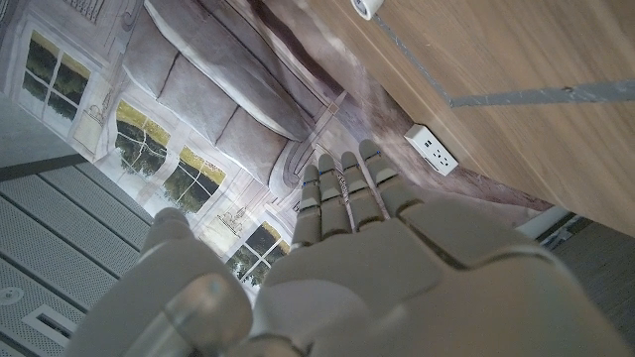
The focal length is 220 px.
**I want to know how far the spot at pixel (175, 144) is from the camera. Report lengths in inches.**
approx. 26.3 inches

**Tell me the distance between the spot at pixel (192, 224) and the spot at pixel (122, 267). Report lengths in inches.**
approx. 34.5 inches

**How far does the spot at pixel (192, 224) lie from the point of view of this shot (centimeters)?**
approx. 78.3 centimeters

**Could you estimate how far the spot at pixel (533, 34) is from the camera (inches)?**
approx. 6.7 inches

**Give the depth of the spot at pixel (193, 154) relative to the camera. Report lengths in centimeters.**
approx. 68.2 centimeters

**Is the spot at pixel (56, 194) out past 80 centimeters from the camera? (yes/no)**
yes

